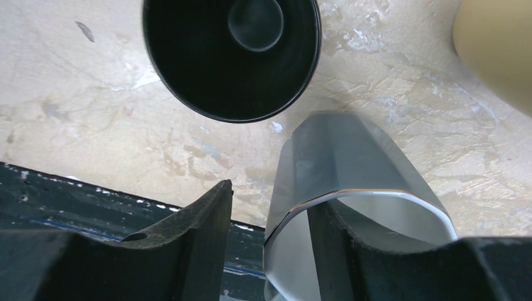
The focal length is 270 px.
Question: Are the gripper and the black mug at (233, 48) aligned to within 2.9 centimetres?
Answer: no

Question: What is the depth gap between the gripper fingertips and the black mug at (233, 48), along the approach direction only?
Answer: 8.3 centimetres along the approach axis.

